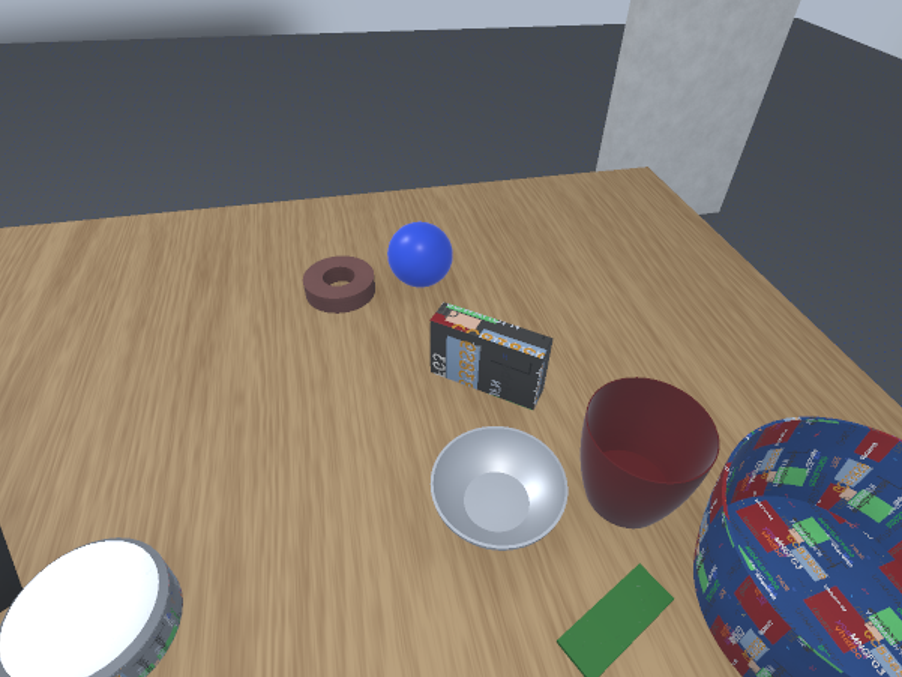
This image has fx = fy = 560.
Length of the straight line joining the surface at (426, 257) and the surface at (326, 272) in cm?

11

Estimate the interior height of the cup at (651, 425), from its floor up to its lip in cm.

7

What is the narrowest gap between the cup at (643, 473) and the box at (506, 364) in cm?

5

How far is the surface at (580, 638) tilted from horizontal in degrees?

0

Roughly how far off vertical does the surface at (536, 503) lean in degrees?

57

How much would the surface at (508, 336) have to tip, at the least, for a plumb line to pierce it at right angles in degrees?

1

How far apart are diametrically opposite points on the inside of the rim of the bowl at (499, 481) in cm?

9

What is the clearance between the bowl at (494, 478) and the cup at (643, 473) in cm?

1

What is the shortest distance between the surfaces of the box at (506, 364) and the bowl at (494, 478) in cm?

4

